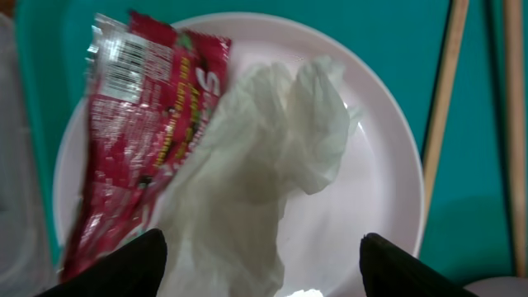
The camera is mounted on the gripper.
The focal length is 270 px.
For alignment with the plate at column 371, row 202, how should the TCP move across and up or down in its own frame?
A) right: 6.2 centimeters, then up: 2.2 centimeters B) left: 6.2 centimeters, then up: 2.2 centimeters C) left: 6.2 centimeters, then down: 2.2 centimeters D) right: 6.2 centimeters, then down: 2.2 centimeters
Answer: D)
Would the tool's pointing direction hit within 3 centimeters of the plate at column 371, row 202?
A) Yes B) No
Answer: B)
